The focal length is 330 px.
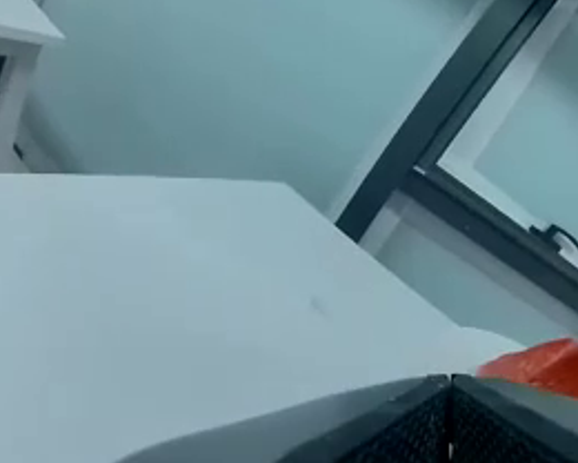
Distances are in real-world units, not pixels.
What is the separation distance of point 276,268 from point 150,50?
92.9 centimetres

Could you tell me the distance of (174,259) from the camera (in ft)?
1.23

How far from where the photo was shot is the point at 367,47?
773mm

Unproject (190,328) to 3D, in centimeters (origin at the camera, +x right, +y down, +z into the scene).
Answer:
(-8.8, 8.2, 30.8)

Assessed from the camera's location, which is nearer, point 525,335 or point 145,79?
point 525,335

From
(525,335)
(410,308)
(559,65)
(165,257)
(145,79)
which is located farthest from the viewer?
(145,79)

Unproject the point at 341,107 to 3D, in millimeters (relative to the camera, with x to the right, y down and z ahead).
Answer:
(119, -316, 838)

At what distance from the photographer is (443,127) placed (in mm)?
705

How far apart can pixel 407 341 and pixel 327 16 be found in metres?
0.80

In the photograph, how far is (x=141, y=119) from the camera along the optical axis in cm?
108.8

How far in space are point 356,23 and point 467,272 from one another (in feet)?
2.42

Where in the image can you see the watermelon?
(541, 363)

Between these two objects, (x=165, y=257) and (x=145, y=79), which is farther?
(x=145, y=79)

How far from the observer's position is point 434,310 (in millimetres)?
543

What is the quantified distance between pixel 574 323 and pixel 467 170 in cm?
59.1

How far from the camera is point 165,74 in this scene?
3.338 ft

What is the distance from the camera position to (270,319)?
364 millimetres

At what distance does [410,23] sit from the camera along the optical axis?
2.347 feet
